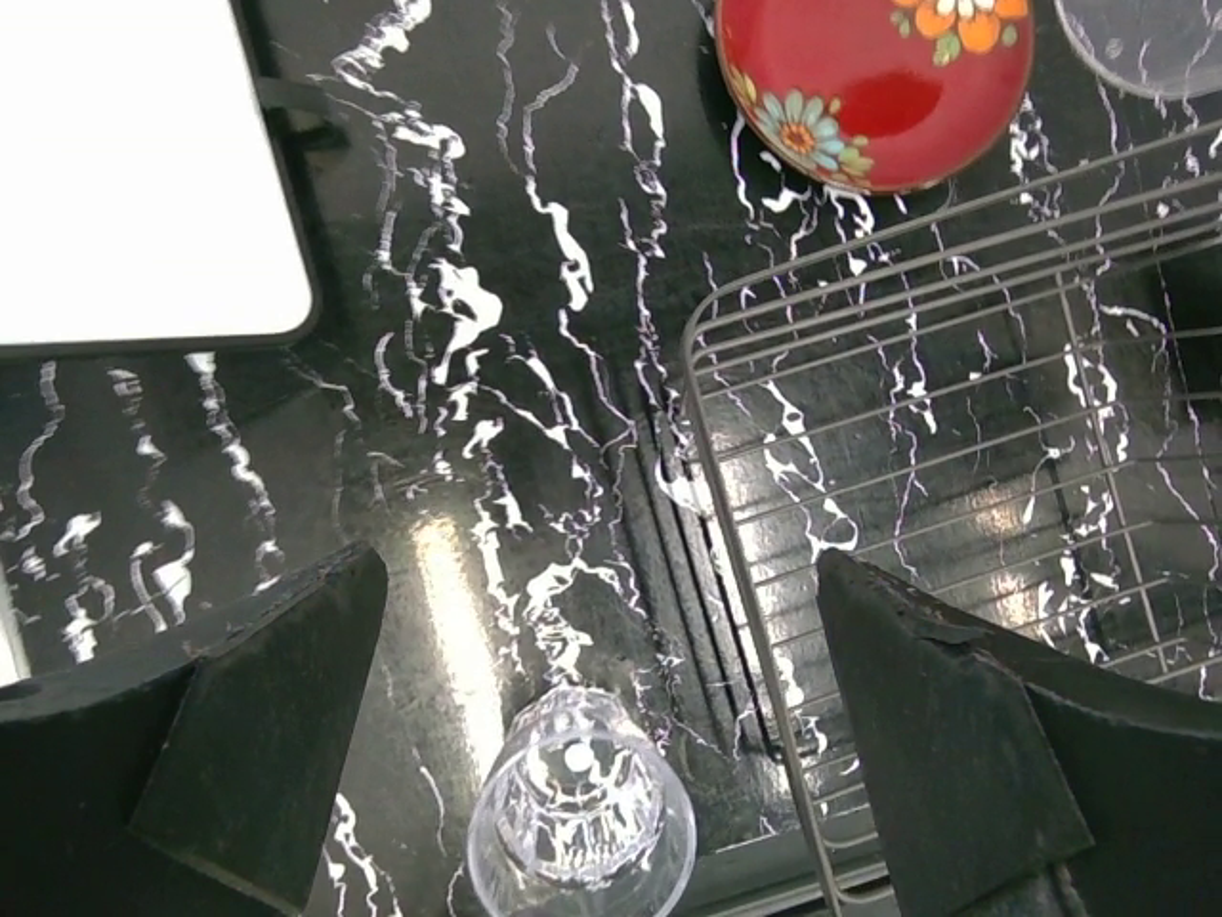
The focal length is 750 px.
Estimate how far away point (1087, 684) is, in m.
0.081
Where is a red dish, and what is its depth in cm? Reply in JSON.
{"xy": [879, 86], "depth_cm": 36.5}
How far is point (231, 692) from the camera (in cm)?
8.8
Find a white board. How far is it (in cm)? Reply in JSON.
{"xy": [134, 172], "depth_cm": 27.2}
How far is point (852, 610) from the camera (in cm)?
13.0
